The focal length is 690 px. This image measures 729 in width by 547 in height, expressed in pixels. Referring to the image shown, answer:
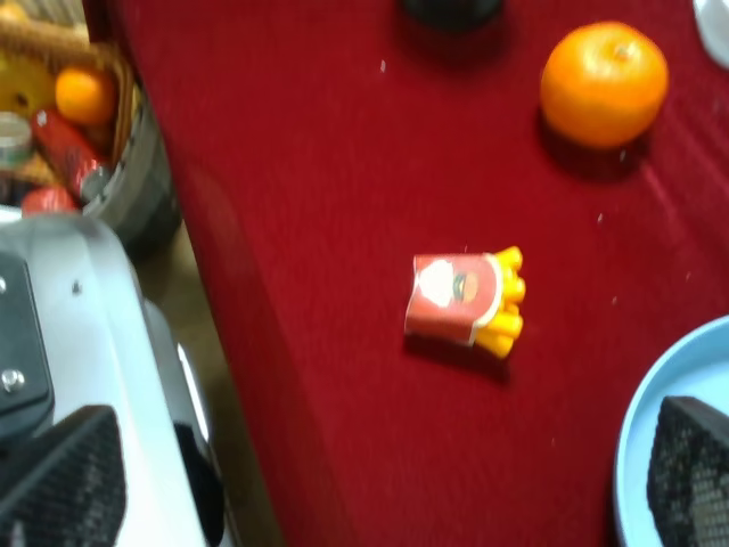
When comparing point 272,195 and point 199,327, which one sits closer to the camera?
point 272,195

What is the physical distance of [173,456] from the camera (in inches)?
21.01

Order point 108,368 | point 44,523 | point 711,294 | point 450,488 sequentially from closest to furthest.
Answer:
point 44,523
point 450,488
point 711,294
point 108,368

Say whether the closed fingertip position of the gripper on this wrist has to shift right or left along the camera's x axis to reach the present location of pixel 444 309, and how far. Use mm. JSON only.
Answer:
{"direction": "right", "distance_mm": 39}

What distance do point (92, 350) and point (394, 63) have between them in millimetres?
320

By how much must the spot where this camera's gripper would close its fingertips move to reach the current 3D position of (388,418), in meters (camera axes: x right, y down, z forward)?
(0.009, 0.047, 0.249)

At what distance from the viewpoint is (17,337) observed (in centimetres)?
31.1

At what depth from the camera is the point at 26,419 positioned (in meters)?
0.30

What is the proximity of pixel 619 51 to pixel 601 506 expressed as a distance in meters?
0.26

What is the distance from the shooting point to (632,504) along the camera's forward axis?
0.34 metres

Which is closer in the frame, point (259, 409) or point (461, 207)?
point (259, 409)

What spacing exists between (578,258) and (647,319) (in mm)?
52

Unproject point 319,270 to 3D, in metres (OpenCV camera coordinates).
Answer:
(-0.028, -0.003, 0.407)

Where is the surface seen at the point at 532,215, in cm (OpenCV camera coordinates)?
(10.2, -3.6, 42.8)

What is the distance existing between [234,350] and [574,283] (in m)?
0.20

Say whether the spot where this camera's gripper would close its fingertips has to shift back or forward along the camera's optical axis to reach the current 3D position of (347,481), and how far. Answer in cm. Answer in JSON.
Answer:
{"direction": "forward", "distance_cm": 23.3}

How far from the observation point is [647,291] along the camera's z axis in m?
0.41

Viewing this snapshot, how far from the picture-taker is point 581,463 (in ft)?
1.19

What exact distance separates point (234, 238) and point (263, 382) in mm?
92

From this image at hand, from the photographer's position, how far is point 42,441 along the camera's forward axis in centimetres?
10.4

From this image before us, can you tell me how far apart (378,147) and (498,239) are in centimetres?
9.8

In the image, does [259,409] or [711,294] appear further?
[711,294]

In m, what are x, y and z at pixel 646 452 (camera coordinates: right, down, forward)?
(0.143, 0.091, 0.359)

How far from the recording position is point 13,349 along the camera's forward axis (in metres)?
0.31

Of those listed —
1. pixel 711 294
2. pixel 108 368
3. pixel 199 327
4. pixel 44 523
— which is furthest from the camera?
pixel 199 327

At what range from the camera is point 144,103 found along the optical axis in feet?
2.72

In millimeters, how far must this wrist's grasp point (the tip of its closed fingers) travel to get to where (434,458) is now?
251
